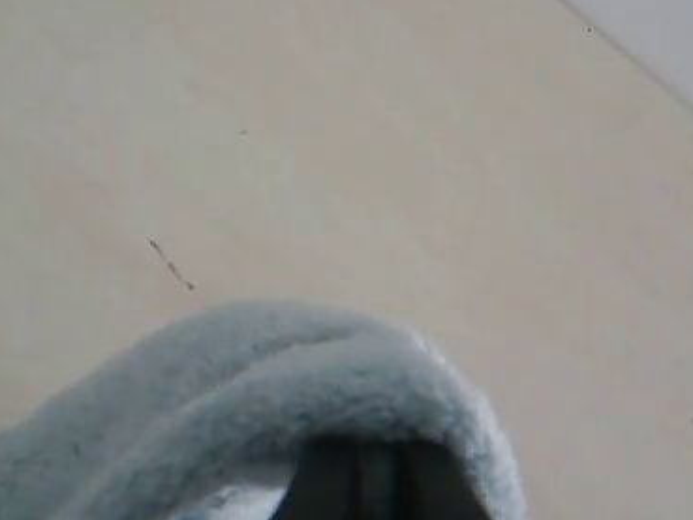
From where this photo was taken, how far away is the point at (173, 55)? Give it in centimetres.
34.7 centimetres
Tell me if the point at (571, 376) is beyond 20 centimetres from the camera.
Yes
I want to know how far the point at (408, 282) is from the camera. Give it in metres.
0.359 metres
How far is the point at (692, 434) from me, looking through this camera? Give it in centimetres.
40.0 centimetres
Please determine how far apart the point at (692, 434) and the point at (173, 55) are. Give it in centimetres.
26.8 centimetres
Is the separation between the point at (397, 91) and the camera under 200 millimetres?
No
